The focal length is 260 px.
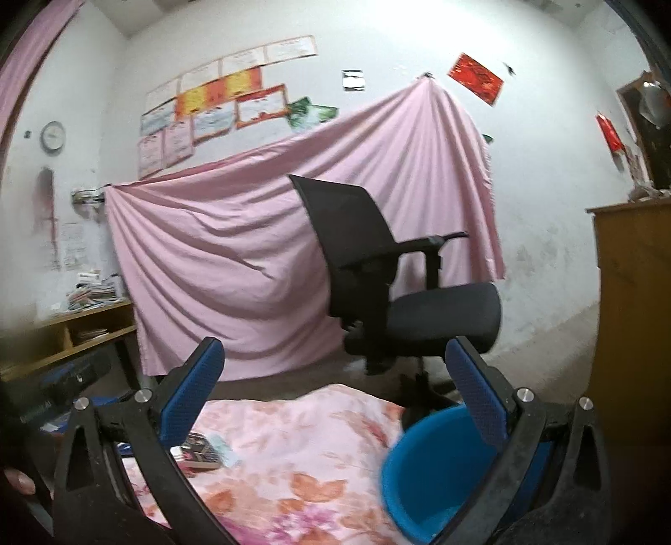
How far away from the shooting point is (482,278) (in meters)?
1.003

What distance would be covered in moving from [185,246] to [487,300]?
3.960ft

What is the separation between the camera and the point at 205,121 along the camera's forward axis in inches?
43.10

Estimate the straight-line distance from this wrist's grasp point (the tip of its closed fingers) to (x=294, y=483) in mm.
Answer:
190

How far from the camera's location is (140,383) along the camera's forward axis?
3.827 ft

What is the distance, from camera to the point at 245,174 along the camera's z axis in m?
1.034

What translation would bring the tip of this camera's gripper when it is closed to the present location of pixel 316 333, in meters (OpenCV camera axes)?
(-0.061, 0.242, 0.941)

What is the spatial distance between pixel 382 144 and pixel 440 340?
0.912 metres

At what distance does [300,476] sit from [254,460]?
0.072 metres

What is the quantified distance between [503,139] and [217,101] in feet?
5.250

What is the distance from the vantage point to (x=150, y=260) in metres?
1.036

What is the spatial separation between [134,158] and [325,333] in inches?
58.66

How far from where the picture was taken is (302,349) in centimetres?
107.3

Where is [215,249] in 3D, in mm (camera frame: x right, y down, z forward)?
(-506, -78, 1054)

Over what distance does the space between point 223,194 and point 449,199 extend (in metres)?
1.022

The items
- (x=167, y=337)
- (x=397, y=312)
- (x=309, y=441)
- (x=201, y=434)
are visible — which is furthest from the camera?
(x=167, y=337)

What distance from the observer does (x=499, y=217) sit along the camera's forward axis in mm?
1093

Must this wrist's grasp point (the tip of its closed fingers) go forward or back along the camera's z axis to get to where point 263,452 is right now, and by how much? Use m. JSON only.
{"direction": "forward", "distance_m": 0.117}

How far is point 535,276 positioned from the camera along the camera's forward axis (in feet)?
3.613

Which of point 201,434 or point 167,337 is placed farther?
point 167,337

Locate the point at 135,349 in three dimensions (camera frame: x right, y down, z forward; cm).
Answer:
(-117.3, 49.2, 115.7)

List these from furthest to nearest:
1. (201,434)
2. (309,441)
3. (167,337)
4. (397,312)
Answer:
(167,337) → (397,312) → (201,434) → (309,441)

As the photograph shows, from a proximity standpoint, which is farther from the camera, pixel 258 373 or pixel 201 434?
pixel 258 373

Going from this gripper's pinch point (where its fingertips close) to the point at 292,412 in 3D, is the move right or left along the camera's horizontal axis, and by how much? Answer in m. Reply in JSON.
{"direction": "left", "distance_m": 0.054}

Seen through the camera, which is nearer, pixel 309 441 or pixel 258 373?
pixel 309 441

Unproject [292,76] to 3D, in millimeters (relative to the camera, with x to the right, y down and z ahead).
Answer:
(-203, -1012, 1078)

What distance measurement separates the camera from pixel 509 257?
1.101 metres
